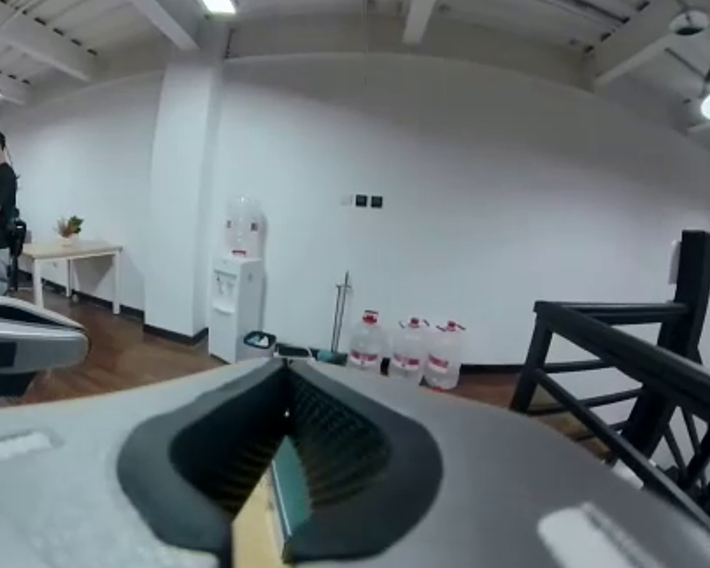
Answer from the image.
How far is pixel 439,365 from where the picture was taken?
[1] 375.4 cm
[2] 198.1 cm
[2]
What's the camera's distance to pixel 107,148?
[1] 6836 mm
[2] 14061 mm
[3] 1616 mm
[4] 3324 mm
[3]
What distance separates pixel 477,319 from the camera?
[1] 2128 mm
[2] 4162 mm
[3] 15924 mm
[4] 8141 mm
[1]
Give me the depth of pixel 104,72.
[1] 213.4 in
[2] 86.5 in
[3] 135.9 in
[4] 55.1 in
[4]
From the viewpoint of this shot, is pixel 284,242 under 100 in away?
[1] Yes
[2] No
[1]
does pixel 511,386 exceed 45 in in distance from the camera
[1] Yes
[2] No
[1]
